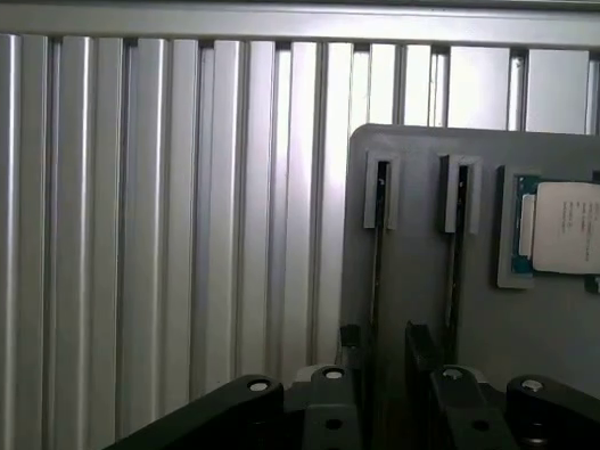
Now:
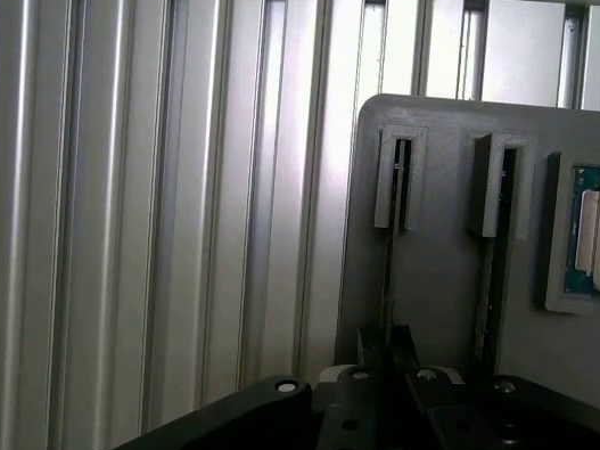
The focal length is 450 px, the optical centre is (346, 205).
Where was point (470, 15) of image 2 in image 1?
[438, 57]
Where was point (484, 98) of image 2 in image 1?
[449, 122]
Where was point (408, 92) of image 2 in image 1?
[389, 120]
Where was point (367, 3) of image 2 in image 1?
[355, 52]
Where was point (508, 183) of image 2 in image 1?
[464, 192]
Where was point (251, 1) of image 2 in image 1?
[263, 54]
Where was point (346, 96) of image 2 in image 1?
[342, 124]
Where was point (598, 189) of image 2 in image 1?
[534, 193]
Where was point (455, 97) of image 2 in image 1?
[427, 122]
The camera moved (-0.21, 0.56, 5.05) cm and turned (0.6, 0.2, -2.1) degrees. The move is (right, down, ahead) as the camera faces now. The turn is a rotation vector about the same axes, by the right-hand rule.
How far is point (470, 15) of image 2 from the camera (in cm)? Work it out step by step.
In image 1: (438, 57)
Lens distortion: small
Corrected for the turn = (438, 57) rotated by (-0.6, -0.2, 2.1) degrees = (441, 66)
Shift in y = 66 - 15 = 51 px
Pixels from centre = 66 - 205 = -139 px
Depth = (focal length · move down - pixels from centre · move ahead) / shift = (450 · 0.56 - (-139) · 5.05) / 51 = (252 - (-701.95)) / 51 = 953.95 / 51 = 18.7 cm
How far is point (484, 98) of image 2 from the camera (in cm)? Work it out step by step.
In image 1: (449, 122)
Lens distortion: small
Corrected for the turn = (449, 122) rotated by (-0.6, -0.2, 2.1) degrees = (450, 131)
Shift in x = 450 - 484 = -34 px
Pixels from centre = 450 - 346 = 104 px
Depth = (focal length · move right - pixels from centre · move ahead) / shift = (450 · (-0.21) - 104 · 5.05) / (-34) = (-94.5 - 525.2) / (-34) = -619.7 / (-34) = 18.2 cm
